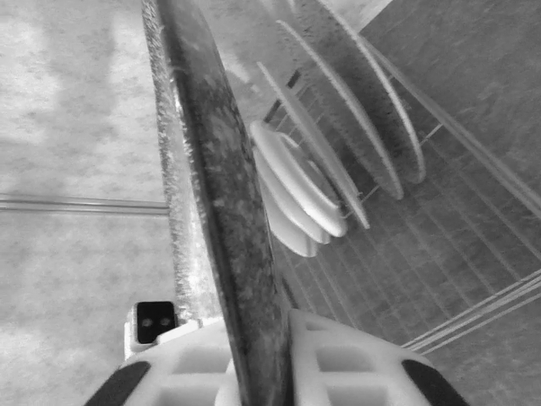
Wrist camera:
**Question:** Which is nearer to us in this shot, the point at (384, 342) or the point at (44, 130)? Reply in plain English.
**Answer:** The point at (384, 342), it seems.

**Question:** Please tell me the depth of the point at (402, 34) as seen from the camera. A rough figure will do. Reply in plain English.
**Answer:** I'd estimate 488 millimetres.

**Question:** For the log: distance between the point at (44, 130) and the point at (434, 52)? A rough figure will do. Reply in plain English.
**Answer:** It's about 654 millimetres.

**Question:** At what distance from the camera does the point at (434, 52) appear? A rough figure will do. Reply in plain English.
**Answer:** 450 millimetres or so.

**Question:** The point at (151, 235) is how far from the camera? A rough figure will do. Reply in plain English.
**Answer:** 935 millimetres, roughly.

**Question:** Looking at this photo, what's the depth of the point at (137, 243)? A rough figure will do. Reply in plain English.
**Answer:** 902 millimetres, roughly.

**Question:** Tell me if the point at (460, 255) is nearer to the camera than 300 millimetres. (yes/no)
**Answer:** No

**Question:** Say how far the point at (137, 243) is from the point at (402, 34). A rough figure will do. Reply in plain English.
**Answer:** That's roughly 790 millimetres.

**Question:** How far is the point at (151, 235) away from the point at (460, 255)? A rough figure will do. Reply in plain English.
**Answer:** Around 783 millimetres.

